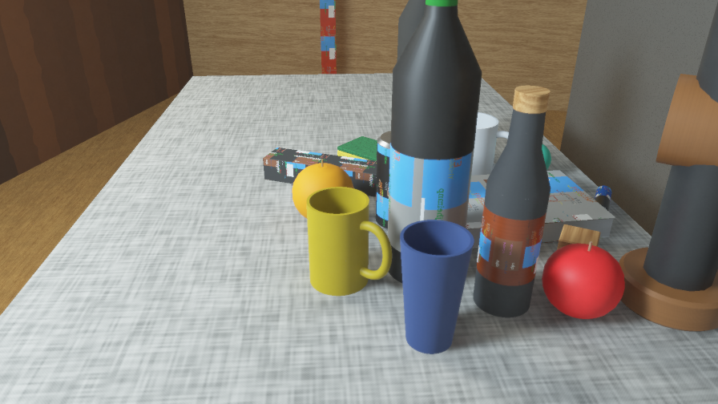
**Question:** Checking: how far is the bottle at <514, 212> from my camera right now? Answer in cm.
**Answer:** 51.1 cm

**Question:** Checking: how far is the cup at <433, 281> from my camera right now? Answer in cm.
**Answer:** 47.1 cm

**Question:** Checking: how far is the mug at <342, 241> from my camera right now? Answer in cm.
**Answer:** 56.7 cm

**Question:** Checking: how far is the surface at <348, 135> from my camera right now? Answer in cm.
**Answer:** 104.7 cm

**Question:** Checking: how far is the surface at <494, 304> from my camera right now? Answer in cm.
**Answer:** 56.3 cm

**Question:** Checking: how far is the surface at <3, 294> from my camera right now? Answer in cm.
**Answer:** 194.3 cm

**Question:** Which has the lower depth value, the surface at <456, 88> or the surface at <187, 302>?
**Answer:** the surface at <456, 88>

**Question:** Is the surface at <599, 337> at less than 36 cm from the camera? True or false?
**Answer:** false

